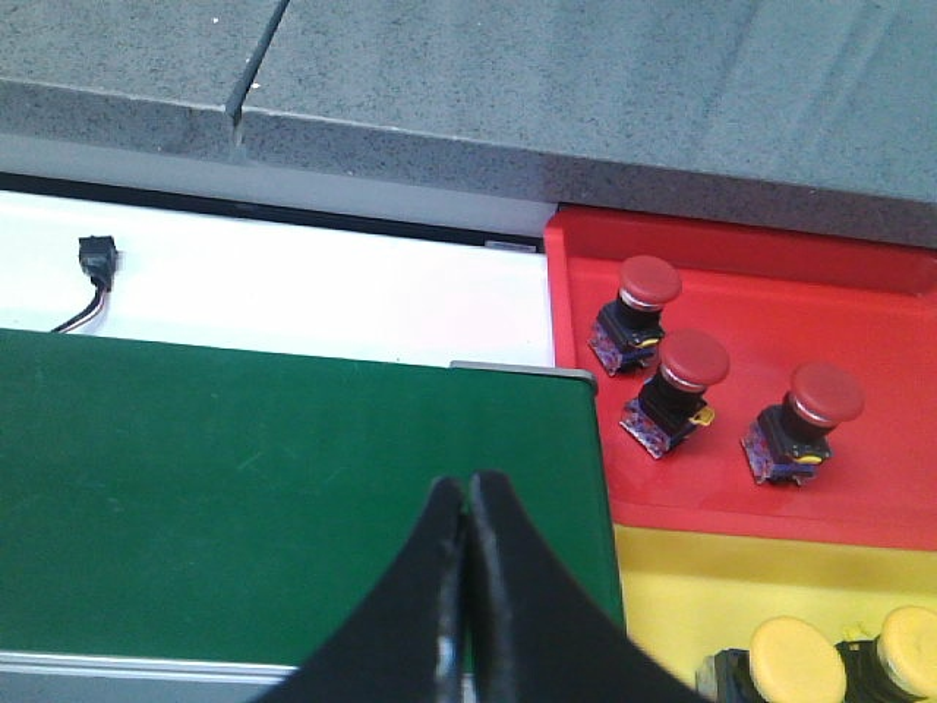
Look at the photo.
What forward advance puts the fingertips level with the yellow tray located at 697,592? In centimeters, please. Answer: 21.0 cm.
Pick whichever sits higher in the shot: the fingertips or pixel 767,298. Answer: In the shot, pixel 767,298 appears higher than the fingertips.
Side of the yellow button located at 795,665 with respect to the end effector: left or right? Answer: right
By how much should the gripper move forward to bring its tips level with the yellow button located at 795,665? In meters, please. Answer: About 0.123 m, forward only.
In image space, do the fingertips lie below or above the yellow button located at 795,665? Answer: The fingertips appear above the yellow button located at 795,665 in the image.
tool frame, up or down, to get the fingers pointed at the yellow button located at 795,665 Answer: You'd move down.
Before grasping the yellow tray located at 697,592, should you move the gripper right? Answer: Yes
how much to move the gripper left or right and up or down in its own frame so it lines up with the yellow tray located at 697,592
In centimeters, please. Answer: Go 11.7 cm right and 18.8 cm down.
